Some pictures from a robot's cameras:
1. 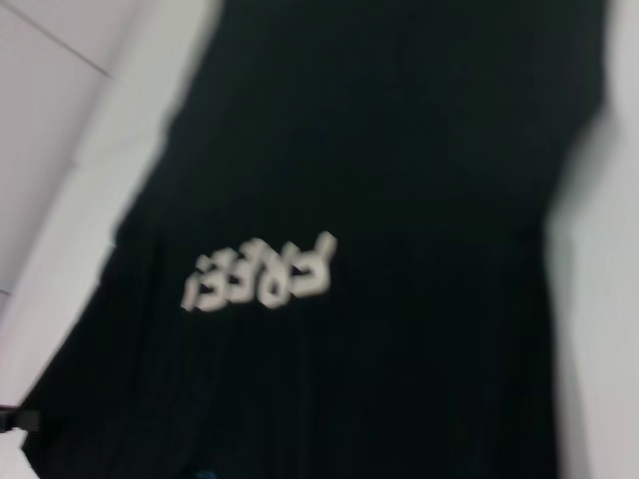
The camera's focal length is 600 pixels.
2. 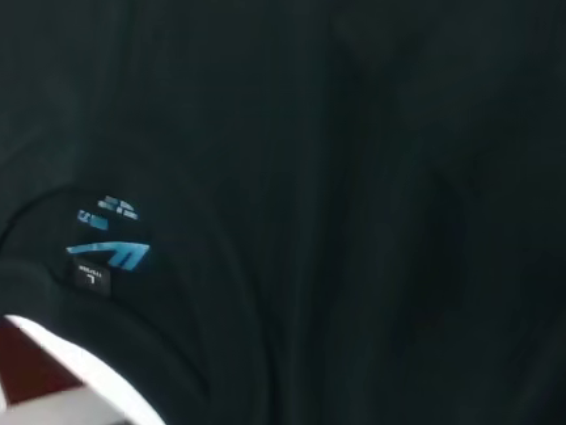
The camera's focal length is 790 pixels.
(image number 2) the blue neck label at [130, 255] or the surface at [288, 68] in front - the surface at [288, 68]
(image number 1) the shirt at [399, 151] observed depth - 436 mm
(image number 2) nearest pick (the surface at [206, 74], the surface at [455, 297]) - the surface at [455, 297]
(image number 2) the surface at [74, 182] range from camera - 338 mm
